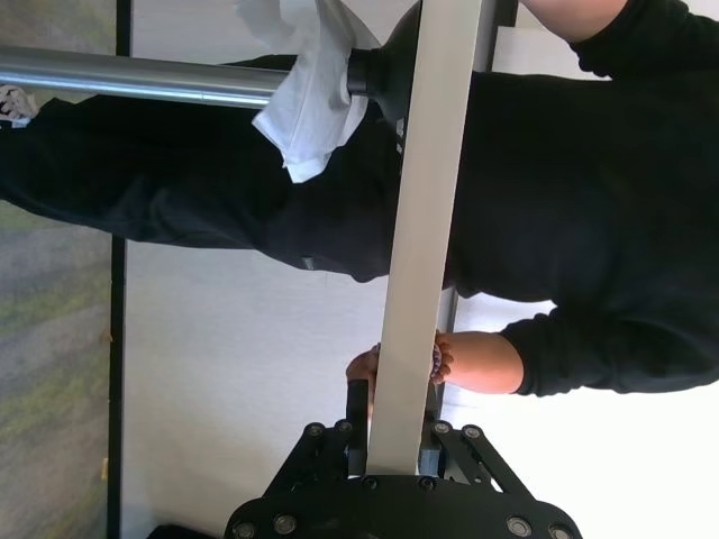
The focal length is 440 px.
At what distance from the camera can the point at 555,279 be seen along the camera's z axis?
1.913 feet

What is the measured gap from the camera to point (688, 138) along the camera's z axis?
1.689 ft

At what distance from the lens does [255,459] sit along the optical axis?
4.417 ft

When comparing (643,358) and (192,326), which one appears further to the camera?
(192,326)

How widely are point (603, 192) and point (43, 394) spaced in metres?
1.272

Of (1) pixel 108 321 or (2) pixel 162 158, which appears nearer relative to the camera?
(2) pixel 162 158

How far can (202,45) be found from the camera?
1.197 meters

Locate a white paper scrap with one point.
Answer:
(305,91)

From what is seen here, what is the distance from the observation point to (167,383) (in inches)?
52.73

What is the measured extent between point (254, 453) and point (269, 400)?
0.597 ft

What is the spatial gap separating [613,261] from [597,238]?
3.6 cm

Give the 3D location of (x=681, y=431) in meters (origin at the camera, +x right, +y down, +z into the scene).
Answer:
(0.884, 0.439, 1.205)

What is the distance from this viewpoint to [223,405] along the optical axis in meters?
1.329

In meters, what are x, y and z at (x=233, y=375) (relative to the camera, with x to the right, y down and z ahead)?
(-0.375, 0.307, 1.311)

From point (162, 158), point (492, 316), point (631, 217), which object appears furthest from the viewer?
point (492, 316)

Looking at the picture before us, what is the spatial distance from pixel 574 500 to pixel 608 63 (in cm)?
119.3

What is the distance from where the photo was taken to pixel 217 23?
1184 millimetres

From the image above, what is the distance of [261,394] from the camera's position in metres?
1.310
